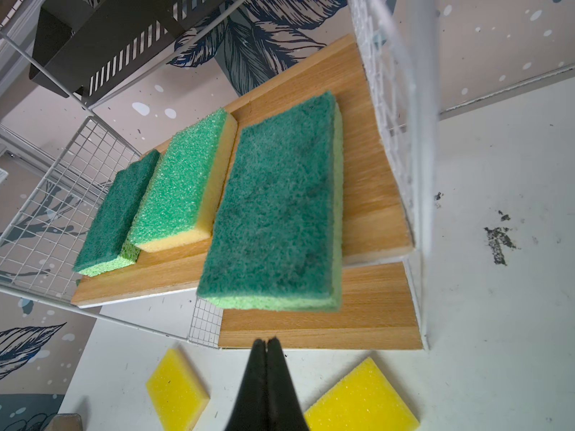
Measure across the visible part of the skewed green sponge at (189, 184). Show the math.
Physical span ≈ 12.2 cm
Edge pixels: (163, 249), (222, 108)
Apparent span = √((222 − 163)² + (249 − 108)²) = 153 px
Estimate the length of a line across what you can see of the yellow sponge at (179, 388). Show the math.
Physical span ≈ 8.2 cm
Edge pixels: (154, 405), (197, 378)
Apparent span = √((197 − 154)² + (405 − 378)²) = 51 px
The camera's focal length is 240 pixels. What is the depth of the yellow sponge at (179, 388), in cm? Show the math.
Depth = focal length × physical span / apparent span = 240 × 8.2 / 51 = 38.6 cm
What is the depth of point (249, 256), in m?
0.113
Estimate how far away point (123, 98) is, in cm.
49.6
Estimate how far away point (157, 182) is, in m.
0.211
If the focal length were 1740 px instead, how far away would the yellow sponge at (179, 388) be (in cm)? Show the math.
Depth = focal length × physical span / apparent span = 1740 × 8.2 / 51 = 279.8 cm
